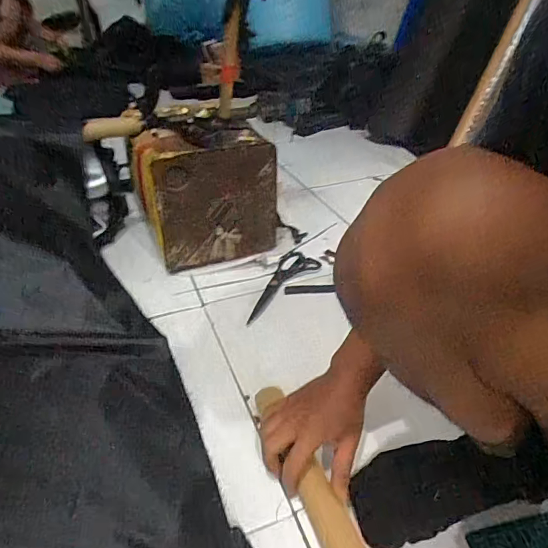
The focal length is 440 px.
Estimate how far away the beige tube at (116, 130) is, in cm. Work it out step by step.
Edges: (82, 132), (144, 123)
True span ≈ 12.3 cm
Span in pixels = sqrt((144 - 82)^2 + (132 - 123)^2) = 63 px
Distance from the camera = focal length * true span / span in pixels = 440 * 12.3 / 63 = 85.9 cm
